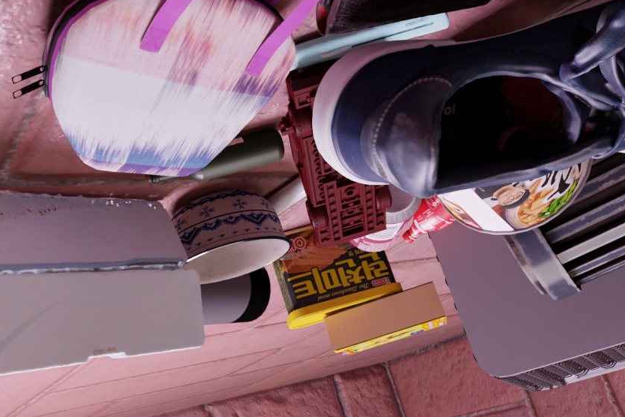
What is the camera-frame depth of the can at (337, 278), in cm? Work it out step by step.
Opposite edges: (280, 288), (385, 253)
True size across the line of sight ≈ 12.9 cm
Apparent size = √((385 - 280)² + (288 - 253)²) = 111 px
Focal length ≈ 690 px
Depth = focal length × true size / apparent size = 690 × 12.9 / 111 = 80.2 cm
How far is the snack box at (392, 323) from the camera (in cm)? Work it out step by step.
Opposite edges: (330, 338), (441, 302)
True size across the line of sight ≈ 13.5 cm
Apparent size = √((441 - 330)² + (338 - 302)²) = 117 px
Depth = focal length × true size / apparent size = 690 × 13.5 / 117 = 79.6 cm
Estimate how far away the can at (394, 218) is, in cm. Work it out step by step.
Opposite edges: (407, 193), (366, 252)
True size across the line of sight ≈ 7.2 cm
Apparent size = √((407 - 366)² + (252 - 193)²) = 72 px
Depth = focal length × true size / apparent size = 690 × 7.2 / 72 = 69.0 cm
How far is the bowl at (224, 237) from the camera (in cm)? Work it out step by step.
Opposite edges: (182, 245), (278, 216)
True size across the line of sight ≈ 9.2 cm
Apparent size = √((278 - 182)² + (245 - 216)²) = 100 px
Depth = focal length × true size / apparent size = 690 × 9.2 / 100 = 63.5 cm
